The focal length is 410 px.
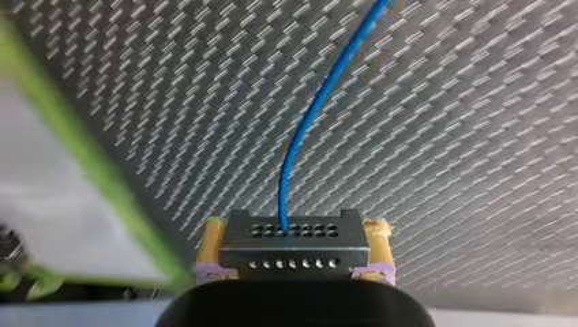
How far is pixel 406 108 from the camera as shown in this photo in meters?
0.312

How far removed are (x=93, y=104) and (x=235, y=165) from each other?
13.9cm

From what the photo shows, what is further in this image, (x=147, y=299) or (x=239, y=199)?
(x=147, y=299)

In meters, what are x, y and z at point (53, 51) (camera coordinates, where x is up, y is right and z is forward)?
(0.102, -0.195, 0.339)

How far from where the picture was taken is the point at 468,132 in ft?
1.040

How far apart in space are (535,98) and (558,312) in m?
0.308

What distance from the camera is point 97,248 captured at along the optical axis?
1.910ft

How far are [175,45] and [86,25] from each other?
70mm

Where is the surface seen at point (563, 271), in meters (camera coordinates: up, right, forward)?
(-0.097, 0.274, 0.413)

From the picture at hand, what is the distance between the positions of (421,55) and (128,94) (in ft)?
0.797

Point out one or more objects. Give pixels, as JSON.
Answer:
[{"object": "dark connector", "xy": [293, 247]}]

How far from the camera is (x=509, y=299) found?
0.466m

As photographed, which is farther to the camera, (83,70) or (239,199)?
(239,199)

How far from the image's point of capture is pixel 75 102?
0.378 meters

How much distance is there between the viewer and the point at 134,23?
1.003 ft

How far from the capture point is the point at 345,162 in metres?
0.366

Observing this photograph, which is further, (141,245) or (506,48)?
(141,245)

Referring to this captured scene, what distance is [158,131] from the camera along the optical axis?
1.258ft
